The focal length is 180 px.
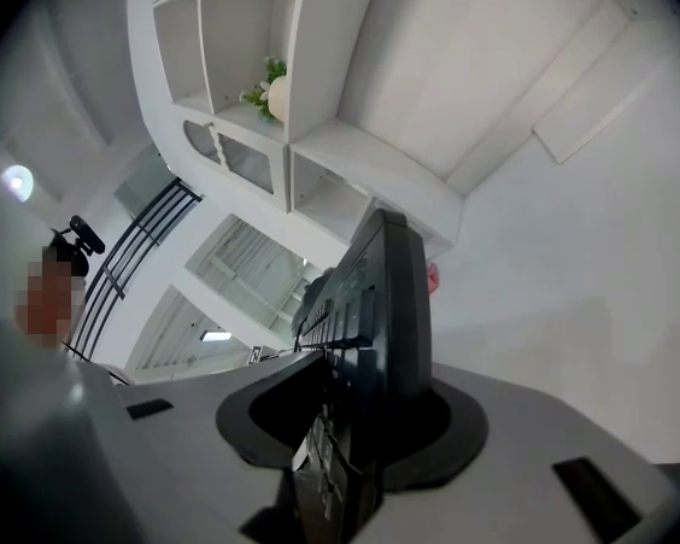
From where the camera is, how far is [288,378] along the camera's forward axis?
0.077m

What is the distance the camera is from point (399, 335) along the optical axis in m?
0.061

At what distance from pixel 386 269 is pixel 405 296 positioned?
0.50 inches

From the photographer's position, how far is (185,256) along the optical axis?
5.210 feet

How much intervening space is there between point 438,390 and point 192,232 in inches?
88.16

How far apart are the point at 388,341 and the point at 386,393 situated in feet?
0.058

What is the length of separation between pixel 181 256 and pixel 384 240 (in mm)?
2247

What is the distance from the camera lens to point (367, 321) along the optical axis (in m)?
0.071

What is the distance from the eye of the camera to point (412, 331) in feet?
0.206

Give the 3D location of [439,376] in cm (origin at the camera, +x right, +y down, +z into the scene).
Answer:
(4.5, 4.9, 7.1)

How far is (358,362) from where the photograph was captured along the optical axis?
0.246 feet

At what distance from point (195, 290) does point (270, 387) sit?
2.517m

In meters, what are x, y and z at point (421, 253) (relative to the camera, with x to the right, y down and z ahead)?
(0.036, -0.008, 0.076)

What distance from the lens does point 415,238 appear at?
0.079 meters

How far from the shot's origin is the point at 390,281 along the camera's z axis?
0.221ft

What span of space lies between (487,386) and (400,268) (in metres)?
0.065

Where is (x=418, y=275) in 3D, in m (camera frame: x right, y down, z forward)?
(0.033, 0.002, 0.072)

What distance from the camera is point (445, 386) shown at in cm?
6.2
